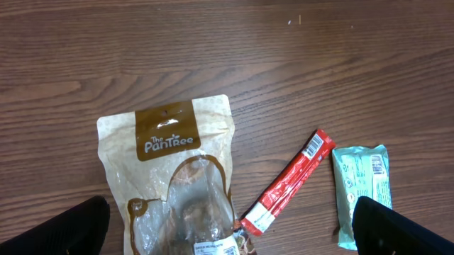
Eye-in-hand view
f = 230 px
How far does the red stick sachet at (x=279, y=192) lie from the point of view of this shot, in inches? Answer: Approx. 11.3 inches
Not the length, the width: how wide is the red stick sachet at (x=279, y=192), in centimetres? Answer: Approx. 3.0 centimetres
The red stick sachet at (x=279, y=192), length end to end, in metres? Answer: Approx. 0.158 metres
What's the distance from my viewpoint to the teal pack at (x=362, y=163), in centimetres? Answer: Approx. 29.6 centimetres
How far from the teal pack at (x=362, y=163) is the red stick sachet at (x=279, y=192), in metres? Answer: Approx. 0.115 metres
